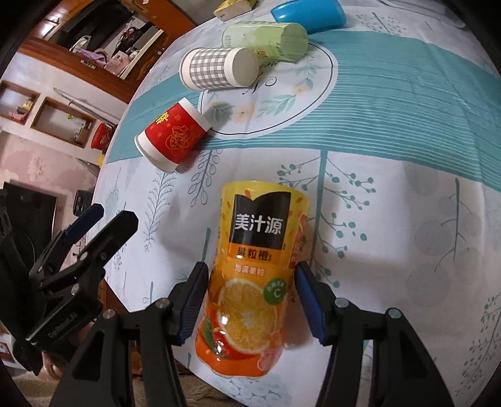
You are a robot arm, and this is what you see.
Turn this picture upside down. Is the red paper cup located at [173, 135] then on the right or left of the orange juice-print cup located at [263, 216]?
Right
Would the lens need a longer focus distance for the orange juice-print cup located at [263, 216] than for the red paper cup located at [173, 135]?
No
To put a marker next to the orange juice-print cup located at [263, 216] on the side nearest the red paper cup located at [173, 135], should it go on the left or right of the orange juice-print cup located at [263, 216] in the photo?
Left
